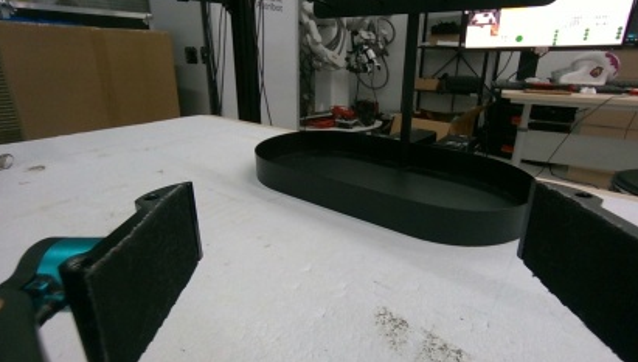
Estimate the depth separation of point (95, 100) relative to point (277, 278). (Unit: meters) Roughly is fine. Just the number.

1.55

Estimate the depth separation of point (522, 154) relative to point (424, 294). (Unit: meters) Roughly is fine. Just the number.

1.43

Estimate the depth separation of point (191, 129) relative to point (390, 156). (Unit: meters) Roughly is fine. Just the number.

0.19

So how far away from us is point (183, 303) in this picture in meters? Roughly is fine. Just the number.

0.19

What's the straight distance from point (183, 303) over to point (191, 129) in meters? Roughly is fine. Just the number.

0.48

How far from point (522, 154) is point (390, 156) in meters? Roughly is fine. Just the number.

1.52

